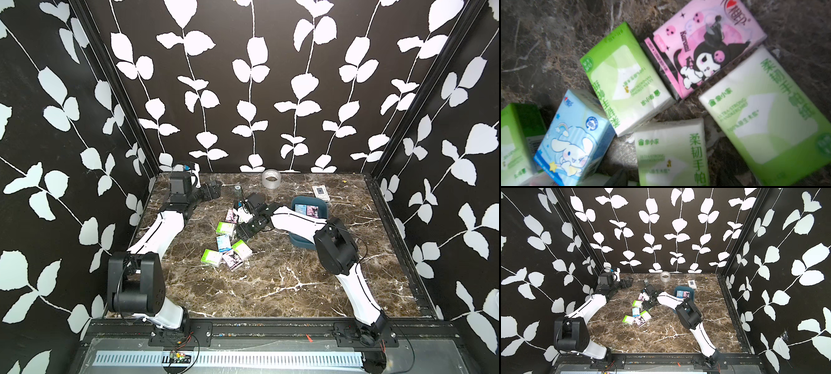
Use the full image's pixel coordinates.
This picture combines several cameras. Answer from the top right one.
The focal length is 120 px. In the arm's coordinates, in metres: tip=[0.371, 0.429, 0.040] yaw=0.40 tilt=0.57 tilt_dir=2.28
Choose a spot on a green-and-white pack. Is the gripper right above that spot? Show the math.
Green-and-white pack: at (671, 158)
Spot straight below the gripper: (671, 174)
Offset right in the image ≈ 0.001 m
Offset up in the image ≈ 0.014 m
Image right, in the arm's axes = (cos(yaw), sin(yaw)) = (cos(0.40), sin(0.40)) = (0.921, 0.389)
Image up, in the arm's axes = (-sin(yaw), cos(yaw)) = (-0.389, 0.921)
Move = offset right · image right + offset up · image up = 0.001 · (0.921, 0.389) + 0.014 · (-0.389, 0.921) = (-0.005, 0.013) m
Goal = tip + move = (0.371, 0.429) + (-0.005, 0.013) = (0.366, 0.442) m
Distance to move = √((-0.005)² + 0.013²) = 0.014 m
Lined up (within 0.02 m)? 0.014 < 0.02, so yes
